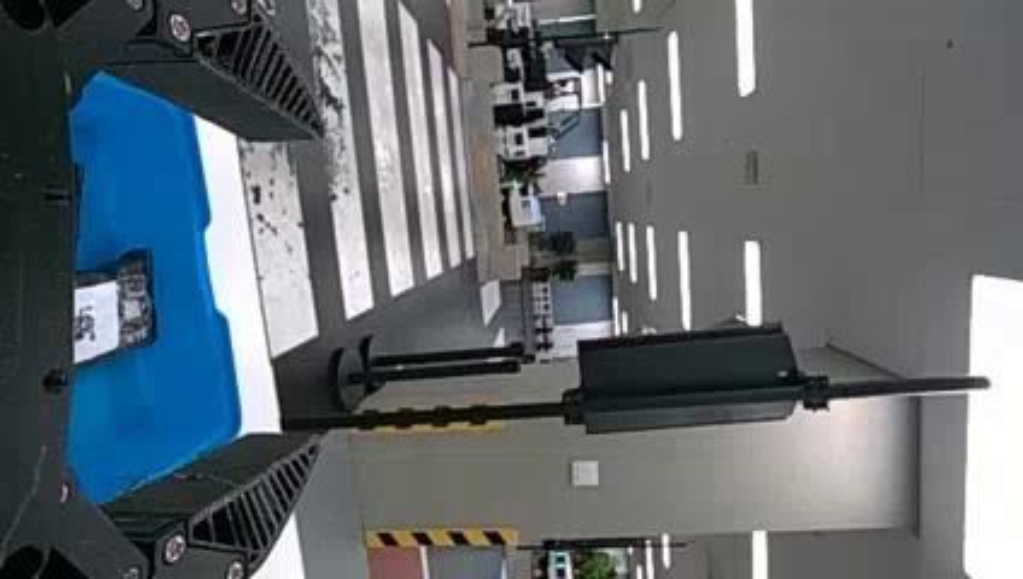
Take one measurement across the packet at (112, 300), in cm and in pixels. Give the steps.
Real size ≈ 6.9 cm
Opposite edges: (111, 267), (115, 354)
Apparent size = √((115 - 111)² + (354 - 267)²) = 87 px
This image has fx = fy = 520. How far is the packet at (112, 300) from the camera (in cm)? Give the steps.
Depth = focal length · real size / apparent size = 520 · 6.9 / 87 = 41.2 cm
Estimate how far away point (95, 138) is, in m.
0.42
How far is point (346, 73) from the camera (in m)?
2.94
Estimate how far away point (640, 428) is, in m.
1.83
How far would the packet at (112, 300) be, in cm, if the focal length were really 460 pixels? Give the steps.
Depth = focal length · real size / apparent size = 460 · 6.9 / 87 = 36.5 cm
